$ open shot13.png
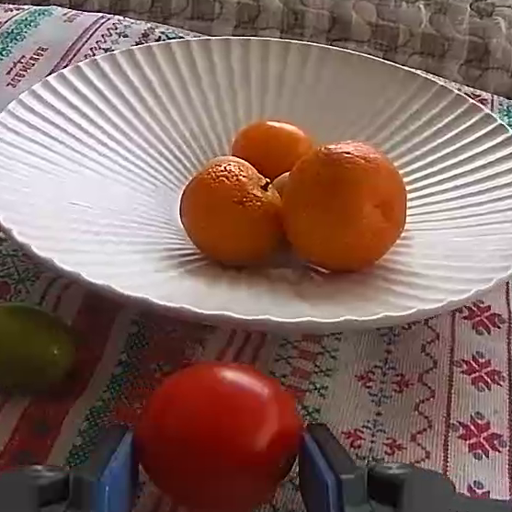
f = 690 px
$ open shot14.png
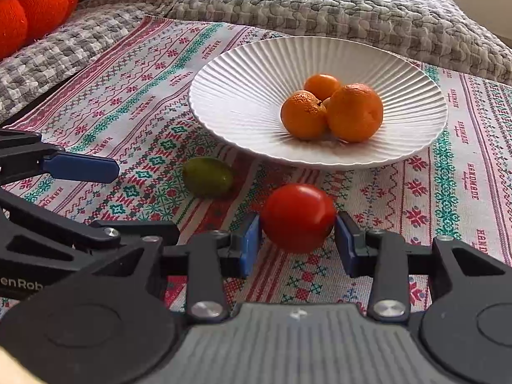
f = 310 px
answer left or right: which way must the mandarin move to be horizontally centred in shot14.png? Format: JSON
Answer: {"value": "left"}
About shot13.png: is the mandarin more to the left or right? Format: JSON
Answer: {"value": "right"}
